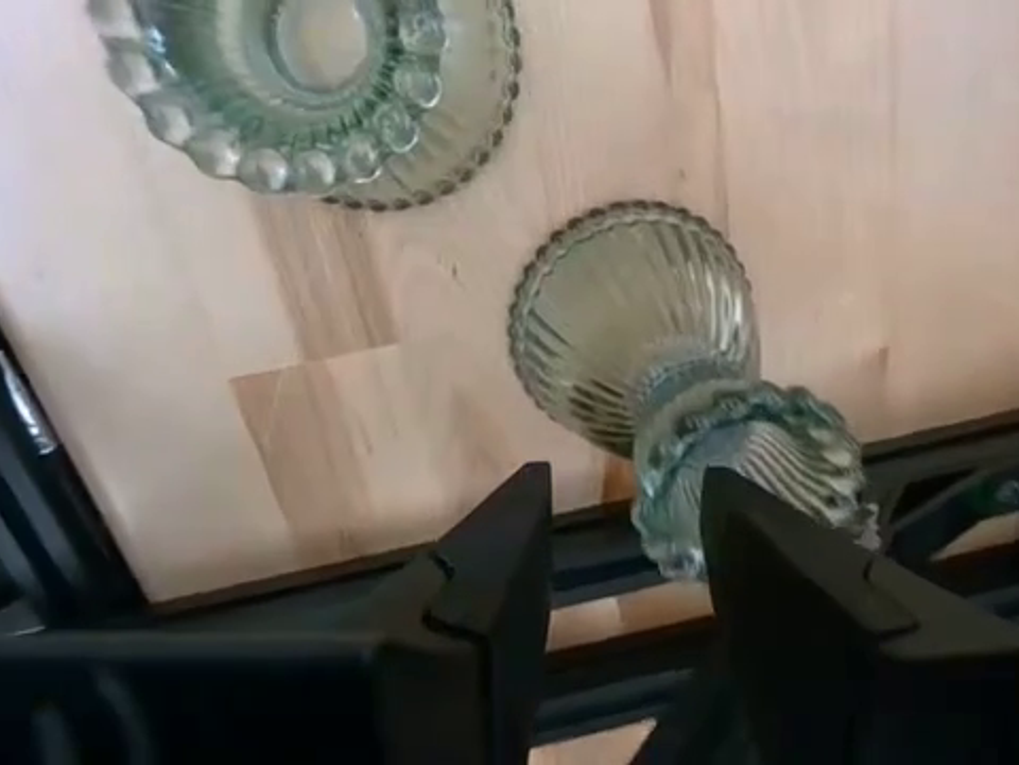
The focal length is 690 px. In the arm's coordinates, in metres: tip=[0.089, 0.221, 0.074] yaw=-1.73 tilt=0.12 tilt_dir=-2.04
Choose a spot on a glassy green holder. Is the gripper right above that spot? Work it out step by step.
Glassy green holder: at (631, 326)
Where the gripper would land: (585, 360)
Offset right in the picture ≈ 0.012 m
Offset up in the picture ≈ 0.008 m
Picture right, in the arm's axes = (cos(yaw), sin(yaw)) = (cos(-1.73), sin(-1.73)) = (-0.159, -0.987)
Picture up, in the arm's axes = (-sin(yaw), cos(yaw)) = (0.987, -0.159)
Move = offset right × picture right + offset up × picture up = 0.012 × (-0.159, -0.987) + 0.008 × (0.987, -0.159) = (0.006, -0.013) m
New position = tip + move = (0.089, 0.221) + (0.006, -0.013) = (0.095, 0.208) m
Distance to move = √(0.006² + (-0.013)²) = 0.014 m
Lined up (within 0.02 m)? 0.014 < 0.02, so yes
